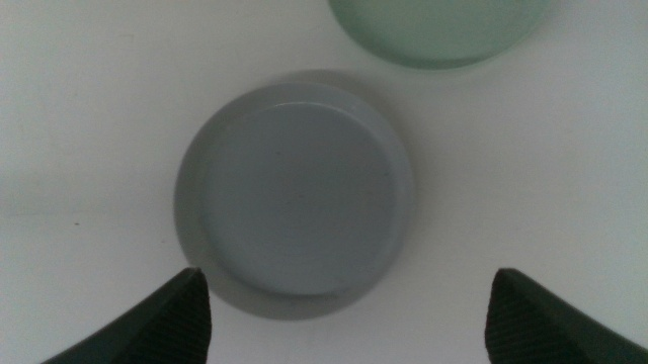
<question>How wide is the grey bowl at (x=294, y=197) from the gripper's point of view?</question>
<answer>Close to 0.188 m.</answer>
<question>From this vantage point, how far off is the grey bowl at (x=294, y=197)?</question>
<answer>The camera is 0.359 m from the grey bowl at (x=294, y=197).</answer>
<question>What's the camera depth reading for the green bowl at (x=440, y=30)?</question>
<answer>About 0.375 m from the camera.</answer>
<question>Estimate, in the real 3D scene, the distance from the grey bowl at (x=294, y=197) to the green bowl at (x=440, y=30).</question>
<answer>Approximately 0.181 m.</answer>
